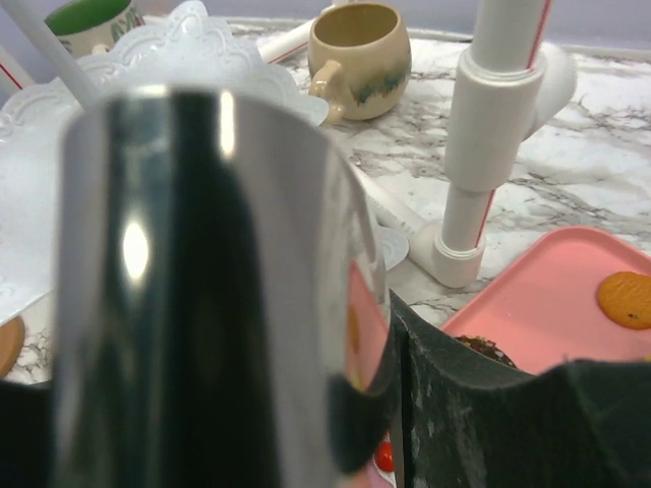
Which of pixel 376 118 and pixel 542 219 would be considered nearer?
pixel 542 219

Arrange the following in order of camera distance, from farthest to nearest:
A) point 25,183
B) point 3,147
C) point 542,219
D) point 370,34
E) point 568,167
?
point 370,34, point 568,167, point 542,219, point 3,147, point 25,183

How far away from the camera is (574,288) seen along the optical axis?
278 mm

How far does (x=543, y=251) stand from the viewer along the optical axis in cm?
29.6

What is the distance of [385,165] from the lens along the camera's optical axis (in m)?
0.380

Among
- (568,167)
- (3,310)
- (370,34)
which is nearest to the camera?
(3,310)

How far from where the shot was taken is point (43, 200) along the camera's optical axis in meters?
0.222

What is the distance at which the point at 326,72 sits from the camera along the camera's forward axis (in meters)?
0.352

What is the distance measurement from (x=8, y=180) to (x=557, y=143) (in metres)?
0.425

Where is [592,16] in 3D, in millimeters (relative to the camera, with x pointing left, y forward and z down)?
(-287, 429, -251)

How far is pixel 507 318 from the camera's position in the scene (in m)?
0.273

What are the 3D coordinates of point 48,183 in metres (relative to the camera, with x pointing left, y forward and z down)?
(0.165, 0.232, -0.037)

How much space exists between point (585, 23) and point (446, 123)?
0.685 ft

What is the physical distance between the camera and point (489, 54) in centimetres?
14.9

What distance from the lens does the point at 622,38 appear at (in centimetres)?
42.9

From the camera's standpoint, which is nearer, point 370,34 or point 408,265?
point 408,265

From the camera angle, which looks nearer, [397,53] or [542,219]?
[542,219]

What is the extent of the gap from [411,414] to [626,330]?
0.786 feet

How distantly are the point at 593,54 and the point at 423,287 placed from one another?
0.349 m

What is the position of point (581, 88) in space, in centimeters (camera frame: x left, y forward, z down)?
(-25.6, 39.9, -16.0)

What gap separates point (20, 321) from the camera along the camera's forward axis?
33.8 centimetres

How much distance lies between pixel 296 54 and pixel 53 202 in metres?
0.393

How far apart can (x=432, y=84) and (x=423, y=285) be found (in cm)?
25.6
